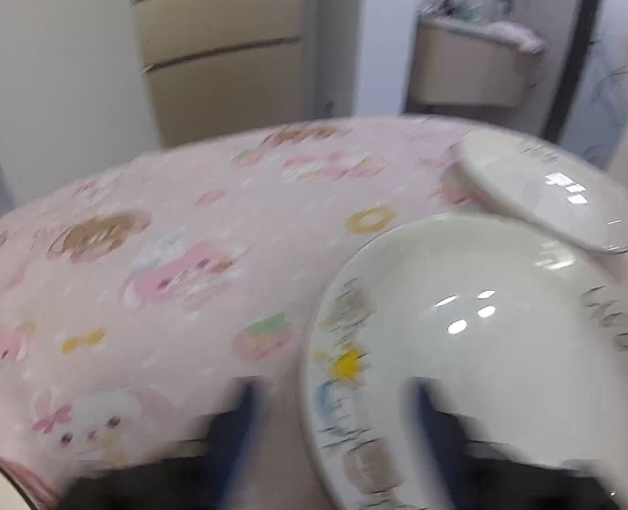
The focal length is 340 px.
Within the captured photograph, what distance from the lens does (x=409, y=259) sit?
0.180m

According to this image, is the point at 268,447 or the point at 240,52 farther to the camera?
the point at 240,52

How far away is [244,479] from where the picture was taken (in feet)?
0.406

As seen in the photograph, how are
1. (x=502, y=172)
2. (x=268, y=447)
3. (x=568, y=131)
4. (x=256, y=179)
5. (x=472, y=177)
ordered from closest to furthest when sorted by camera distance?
1. (x=268, y=447)
2. (x=472, y=177)
3. (x=256, y=179)
4. (x=502, y=172)
5. (x=568, y=131)

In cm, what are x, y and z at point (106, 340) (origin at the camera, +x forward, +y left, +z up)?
(17.7, 12.9, -4.8)

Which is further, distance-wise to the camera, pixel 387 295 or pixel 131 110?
pixel 131 110

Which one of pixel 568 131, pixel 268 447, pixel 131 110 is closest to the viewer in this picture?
pixel 268 447

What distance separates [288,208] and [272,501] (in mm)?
202

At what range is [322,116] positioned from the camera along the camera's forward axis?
165.1 centimetres

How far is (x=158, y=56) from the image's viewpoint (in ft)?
2.764

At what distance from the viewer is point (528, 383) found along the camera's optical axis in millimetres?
143

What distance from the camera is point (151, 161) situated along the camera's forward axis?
332 mm

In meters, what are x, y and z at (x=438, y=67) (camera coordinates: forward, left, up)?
(1.285, -0.534, 0.864)

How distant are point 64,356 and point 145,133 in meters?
1.587

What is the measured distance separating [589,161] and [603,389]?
2.015 m

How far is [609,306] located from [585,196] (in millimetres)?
222

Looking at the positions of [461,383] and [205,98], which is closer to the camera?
[461,383]

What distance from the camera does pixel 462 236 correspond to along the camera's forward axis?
186mm

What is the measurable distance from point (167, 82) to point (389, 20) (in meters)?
0.838

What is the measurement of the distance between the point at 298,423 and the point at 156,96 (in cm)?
111.1

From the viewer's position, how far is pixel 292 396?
0.507ft

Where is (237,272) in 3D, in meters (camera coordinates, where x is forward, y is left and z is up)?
(0.215, 0.049, -0.010)

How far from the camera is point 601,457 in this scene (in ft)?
0.311
